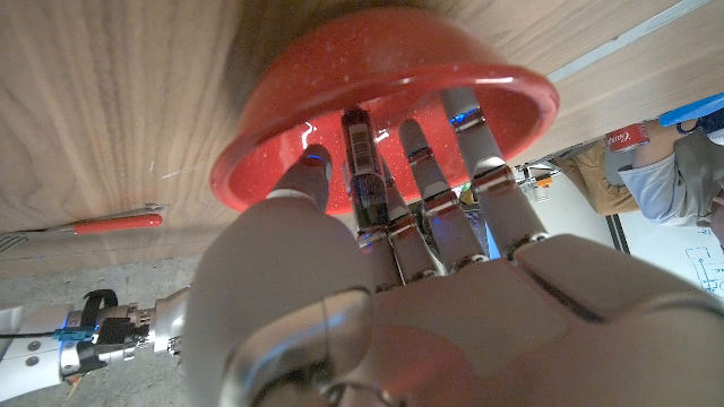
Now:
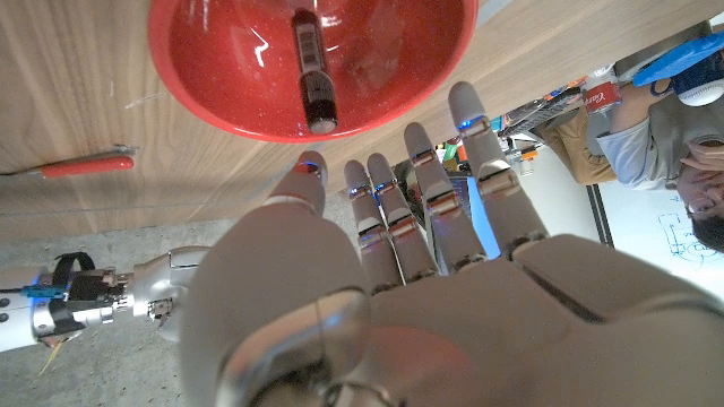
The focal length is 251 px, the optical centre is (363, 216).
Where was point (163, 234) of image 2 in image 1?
[179, 265]
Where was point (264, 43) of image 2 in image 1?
[309, 127]
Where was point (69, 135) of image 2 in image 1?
[104, 199]
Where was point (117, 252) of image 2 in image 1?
[133, 284]
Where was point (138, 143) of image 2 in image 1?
[169, 201]
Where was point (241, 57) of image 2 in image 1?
[286, 145]
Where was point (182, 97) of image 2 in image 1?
[231, 202]
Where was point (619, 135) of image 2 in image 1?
[643, 169]
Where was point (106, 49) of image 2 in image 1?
[153, 138]
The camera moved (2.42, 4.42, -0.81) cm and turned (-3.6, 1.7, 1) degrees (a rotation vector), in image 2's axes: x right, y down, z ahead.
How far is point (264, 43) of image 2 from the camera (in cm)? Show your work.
In image 1: (309, 127)
Lens distortion: small, but non-square pixels can throw off triangulation
Depth by eye ≈ 17.0 cm
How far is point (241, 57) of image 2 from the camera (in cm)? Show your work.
In image 1: (286, 145)
Lens distortion: small, but non-square pixels can throw off triangulation
Depth by eye ≈ 16.1 cm
